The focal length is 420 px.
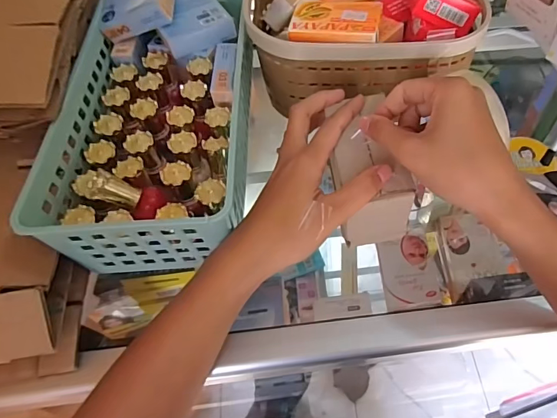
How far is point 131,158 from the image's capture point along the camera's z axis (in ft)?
1.154

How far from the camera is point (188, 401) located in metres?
0.291

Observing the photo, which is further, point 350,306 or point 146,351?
point 350,306

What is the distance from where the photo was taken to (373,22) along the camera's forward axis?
1.119ft

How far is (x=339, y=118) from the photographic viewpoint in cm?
31.2

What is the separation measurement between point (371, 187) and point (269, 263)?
84mm

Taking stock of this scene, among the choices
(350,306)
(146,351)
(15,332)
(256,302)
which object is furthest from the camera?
(350,306)

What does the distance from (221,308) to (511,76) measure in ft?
2.721

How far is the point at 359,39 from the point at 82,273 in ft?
0.941

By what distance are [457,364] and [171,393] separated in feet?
3.782

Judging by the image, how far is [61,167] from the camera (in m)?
0.344

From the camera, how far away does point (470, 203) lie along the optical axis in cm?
24.3

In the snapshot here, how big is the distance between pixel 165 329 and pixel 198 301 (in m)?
0.026

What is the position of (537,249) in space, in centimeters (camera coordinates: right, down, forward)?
(15.4, 2.4, 22.9)

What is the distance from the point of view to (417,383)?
3.910 ft

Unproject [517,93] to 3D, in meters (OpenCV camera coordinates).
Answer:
(0.503, -0.244, 0.818)

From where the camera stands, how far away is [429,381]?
1.185 meters

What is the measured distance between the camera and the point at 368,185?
0.280m

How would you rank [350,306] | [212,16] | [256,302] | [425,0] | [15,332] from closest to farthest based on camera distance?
[15,332] → [425,0] → [212,16] → [256,302] → [350,306]

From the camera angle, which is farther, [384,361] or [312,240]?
[384,361]

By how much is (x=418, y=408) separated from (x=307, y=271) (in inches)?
27.13

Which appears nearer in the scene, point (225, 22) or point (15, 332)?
point (15, 332)

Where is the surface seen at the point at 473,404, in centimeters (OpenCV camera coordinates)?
(56.3, 56.6, 114.1)
